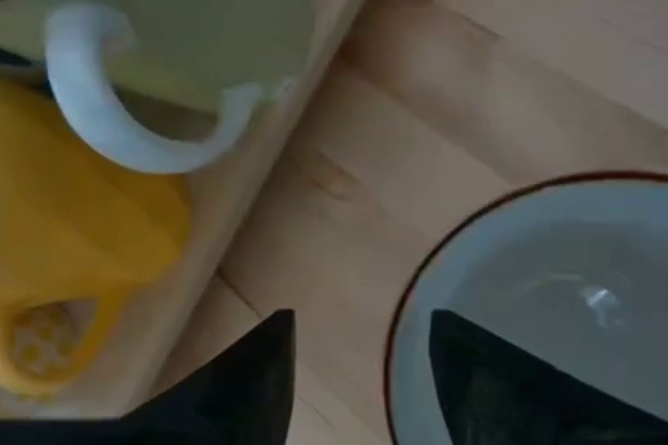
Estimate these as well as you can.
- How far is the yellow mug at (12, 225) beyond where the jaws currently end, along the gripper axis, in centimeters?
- Approximately 4.8 cm
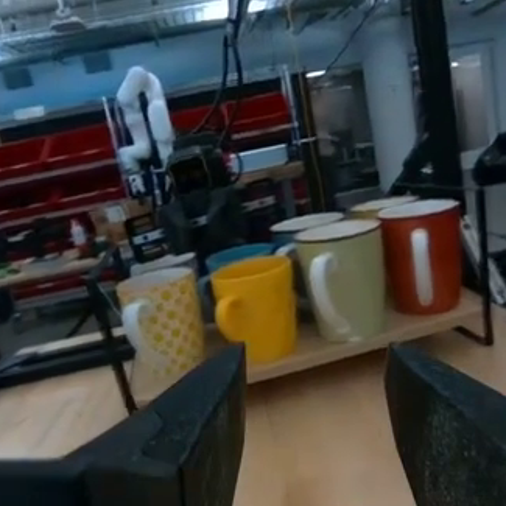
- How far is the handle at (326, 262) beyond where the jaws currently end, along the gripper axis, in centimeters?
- Approximately 40.9 cm
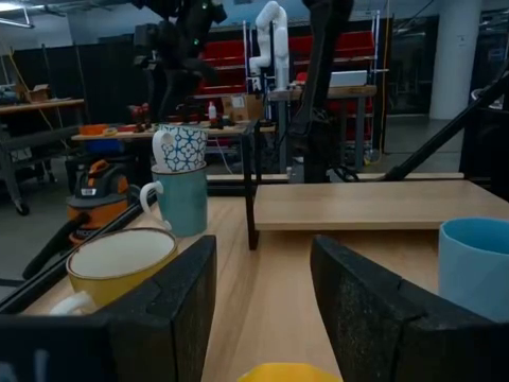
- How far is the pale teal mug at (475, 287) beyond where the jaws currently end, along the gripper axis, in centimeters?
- Approximately 17.4 cm
